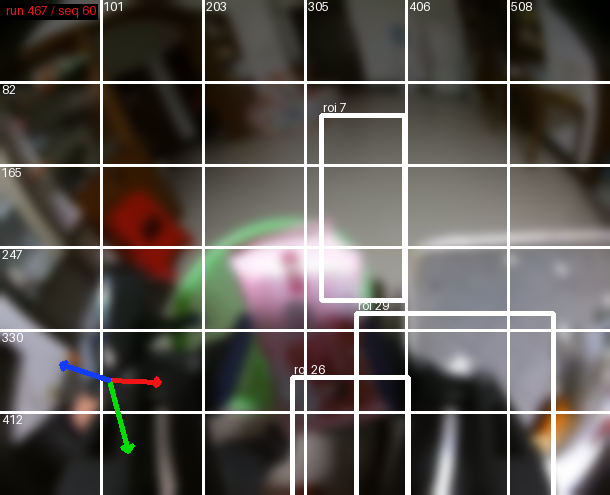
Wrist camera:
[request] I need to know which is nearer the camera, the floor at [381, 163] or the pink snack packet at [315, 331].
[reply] the pink snack packet
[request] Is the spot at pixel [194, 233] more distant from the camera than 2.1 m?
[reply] no
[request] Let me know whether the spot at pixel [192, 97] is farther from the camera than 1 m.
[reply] yes
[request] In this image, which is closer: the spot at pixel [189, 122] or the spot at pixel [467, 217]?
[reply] the spot at pixel [467, 217]
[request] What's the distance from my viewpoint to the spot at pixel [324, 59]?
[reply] approximately 3.04 m
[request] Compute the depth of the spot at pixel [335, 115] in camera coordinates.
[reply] approximately 2.59 m
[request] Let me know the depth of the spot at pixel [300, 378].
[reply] approximately 0.12 m
